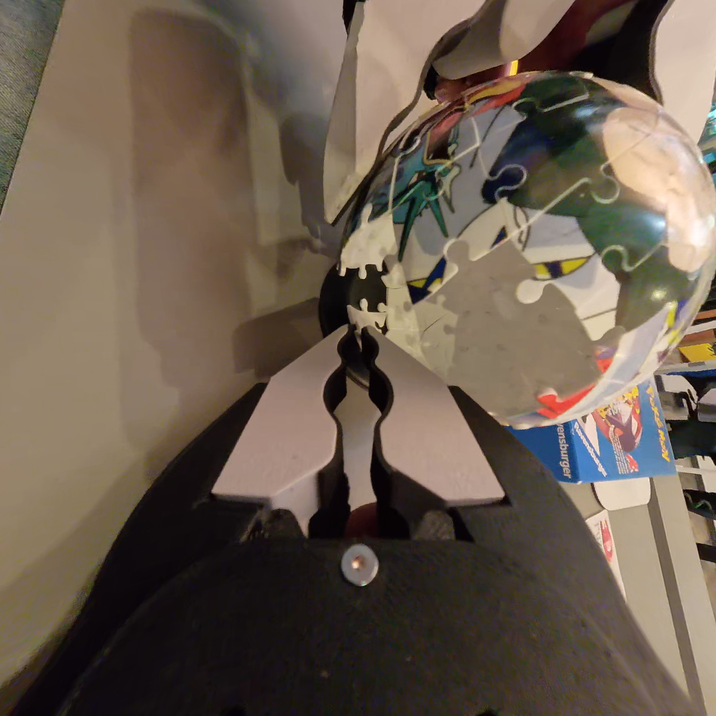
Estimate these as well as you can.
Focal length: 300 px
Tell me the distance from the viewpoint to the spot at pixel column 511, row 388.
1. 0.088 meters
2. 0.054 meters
1. 0.088 meters

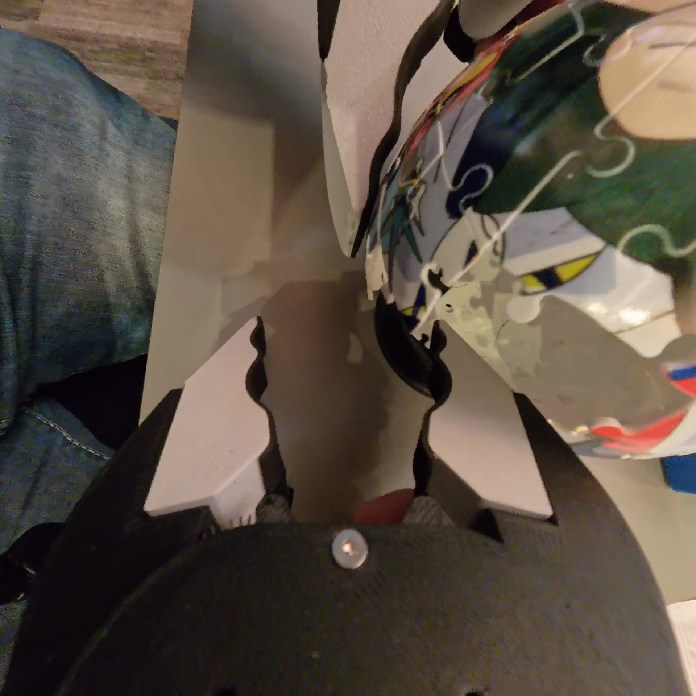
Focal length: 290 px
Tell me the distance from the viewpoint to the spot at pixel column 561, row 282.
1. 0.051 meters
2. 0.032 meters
1. 0.051 meters

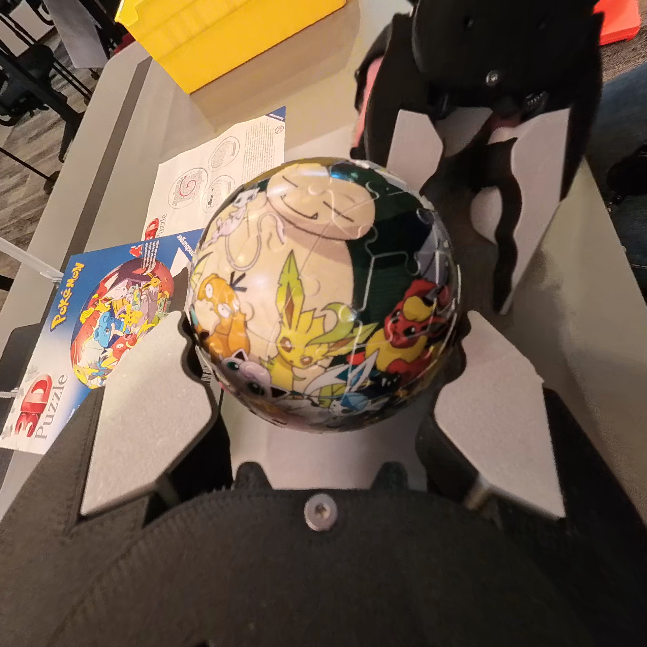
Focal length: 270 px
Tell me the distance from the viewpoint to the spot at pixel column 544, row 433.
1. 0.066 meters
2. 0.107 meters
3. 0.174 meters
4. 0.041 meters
1. 0.066 meters

